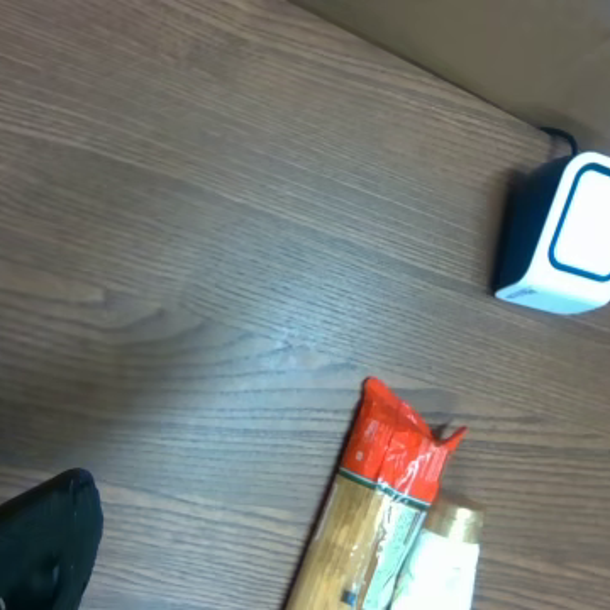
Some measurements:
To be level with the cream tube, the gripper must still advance 8in.
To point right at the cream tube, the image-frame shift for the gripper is down.
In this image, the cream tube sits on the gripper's right.
